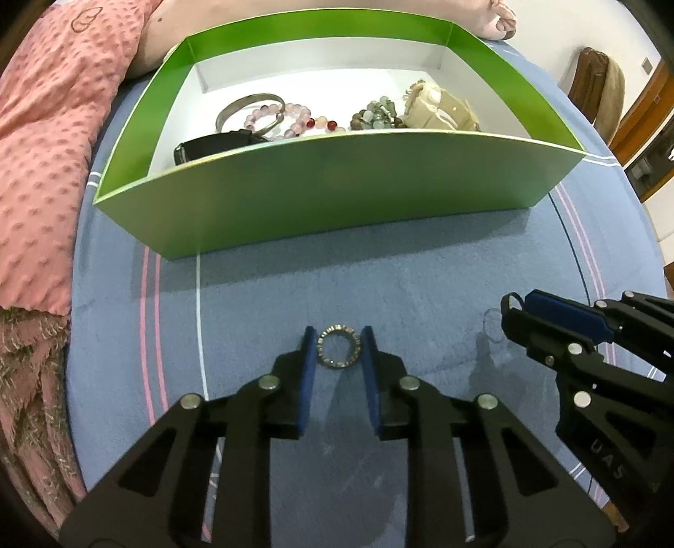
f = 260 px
distance from camera to the surface at (370,201) (cm) = 12.8
distance from camera to the surface at (264,283) (cm) = 14.1
distance from camera to the surface at (546,334) (cm) = 8.7
distance from camera to the surface at (255,188) (cm) = 10.1
distance from camera to the surface at (345,406) (cm) = 12.0
distance from camera to the surface at (212,145) (cm) = 15.6
